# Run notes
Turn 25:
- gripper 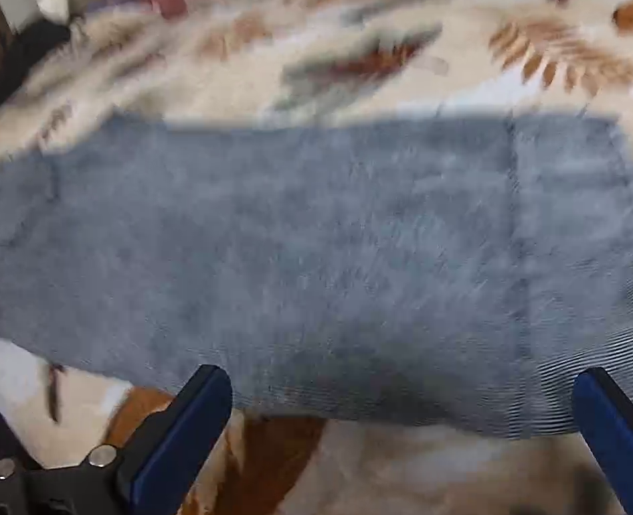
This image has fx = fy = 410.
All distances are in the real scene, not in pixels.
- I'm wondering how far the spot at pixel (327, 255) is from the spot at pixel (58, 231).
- Just about 22.3 cm.
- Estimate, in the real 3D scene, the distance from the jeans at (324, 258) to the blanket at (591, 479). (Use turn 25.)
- That's roughly 14.6 cm.
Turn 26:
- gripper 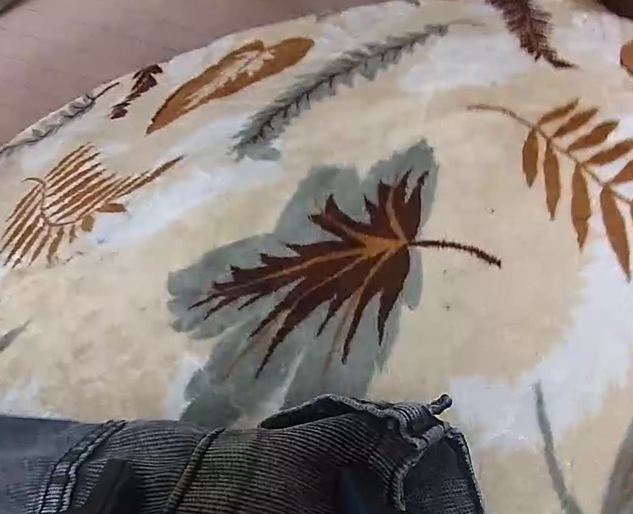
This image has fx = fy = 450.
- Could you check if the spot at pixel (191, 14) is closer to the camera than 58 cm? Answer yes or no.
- Yes
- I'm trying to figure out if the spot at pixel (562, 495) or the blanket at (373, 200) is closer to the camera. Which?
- The spot at pixel (562, 495), I think.
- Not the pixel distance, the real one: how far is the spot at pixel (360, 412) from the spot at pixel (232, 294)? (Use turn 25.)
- Just about 8.1 cm.
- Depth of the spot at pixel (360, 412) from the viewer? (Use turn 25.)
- It's about 14.4 cm away.
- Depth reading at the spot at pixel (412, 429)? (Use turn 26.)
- Looks like 11.9 cm.
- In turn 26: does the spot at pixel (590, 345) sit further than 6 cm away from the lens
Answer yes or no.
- Yes
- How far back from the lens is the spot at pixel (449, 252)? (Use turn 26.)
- The depth is 18.9 cm.
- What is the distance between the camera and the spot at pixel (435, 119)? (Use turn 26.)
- Close to 25.6 cm.
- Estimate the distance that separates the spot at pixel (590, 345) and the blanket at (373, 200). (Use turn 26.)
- Close to 11.9 cm.
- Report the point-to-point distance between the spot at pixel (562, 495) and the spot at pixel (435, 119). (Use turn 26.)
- Somewhere around 20.8 cm.
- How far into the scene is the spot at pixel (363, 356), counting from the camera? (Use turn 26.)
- Estimated at 16.5 cm.
